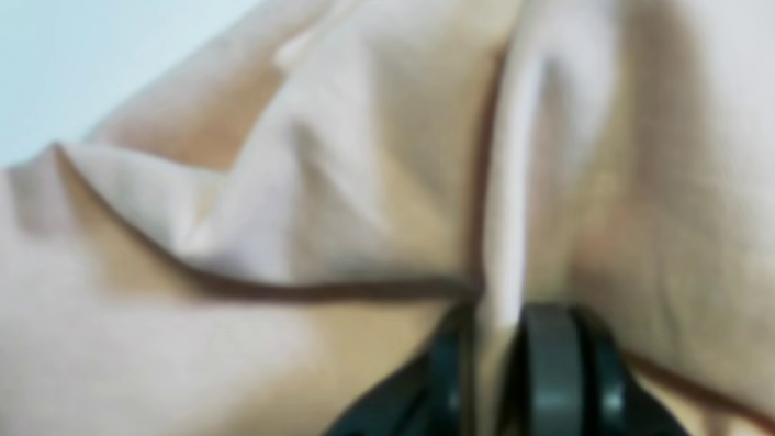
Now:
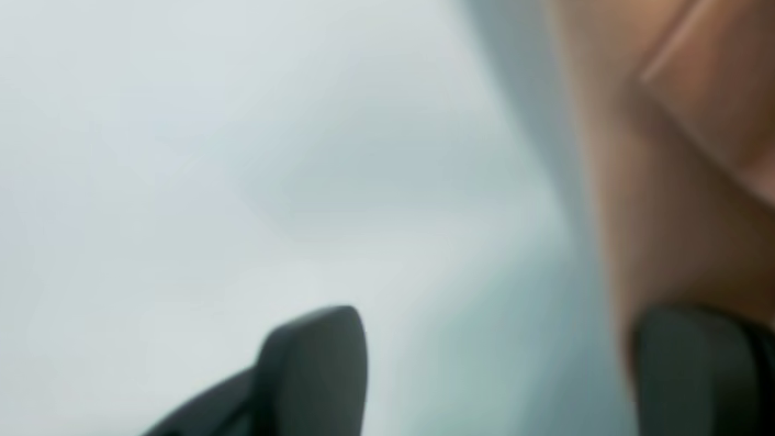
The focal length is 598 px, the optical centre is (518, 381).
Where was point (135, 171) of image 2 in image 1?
out of view
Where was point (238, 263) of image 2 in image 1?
out of view
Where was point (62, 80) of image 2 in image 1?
out of view
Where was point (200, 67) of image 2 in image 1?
out of view
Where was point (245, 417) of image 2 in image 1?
on the gripper
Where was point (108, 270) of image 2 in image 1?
out of view
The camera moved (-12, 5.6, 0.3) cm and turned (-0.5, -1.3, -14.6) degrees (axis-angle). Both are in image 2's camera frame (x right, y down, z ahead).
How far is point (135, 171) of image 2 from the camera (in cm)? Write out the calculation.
Match in image 1: out of view, so can't triangulate
Depth by eye ~ 13.7 cm
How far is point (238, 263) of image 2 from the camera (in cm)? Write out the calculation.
Match in image 1: out of view, so can't triangulate
Depth by eye ~ 13.5 cm
